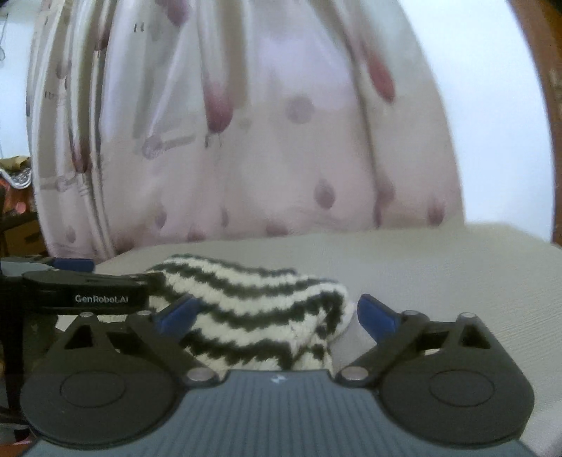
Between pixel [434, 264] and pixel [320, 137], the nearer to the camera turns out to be pixel [434, 264].
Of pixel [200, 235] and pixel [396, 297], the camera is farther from pixel [200, 235].
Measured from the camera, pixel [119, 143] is 69 cm away.
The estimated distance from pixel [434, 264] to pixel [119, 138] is 89 cm.
